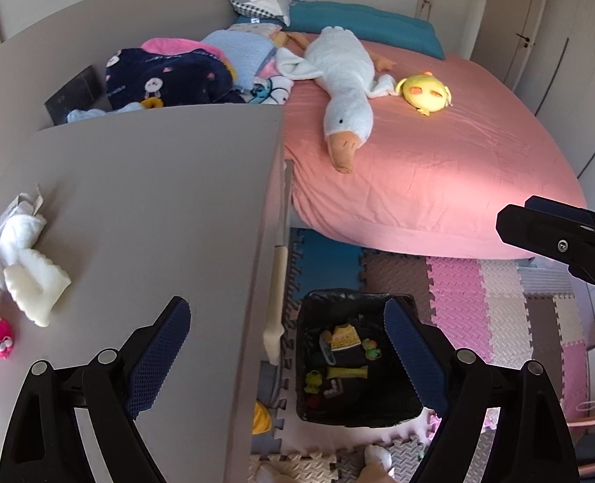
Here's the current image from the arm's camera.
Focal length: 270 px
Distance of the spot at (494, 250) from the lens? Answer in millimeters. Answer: Its depth is about 933 mm.
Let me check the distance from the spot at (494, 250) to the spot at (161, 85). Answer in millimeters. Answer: It's about 1267 mm.
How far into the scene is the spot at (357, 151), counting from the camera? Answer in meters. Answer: The spot at (357, 151) sits about 0.705 m away.
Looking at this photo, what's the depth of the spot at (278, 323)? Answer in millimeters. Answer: Approximately 487 mm.
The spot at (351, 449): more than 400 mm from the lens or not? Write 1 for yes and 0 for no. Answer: 1
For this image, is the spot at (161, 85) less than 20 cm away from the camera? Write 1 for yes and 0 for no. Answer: 0
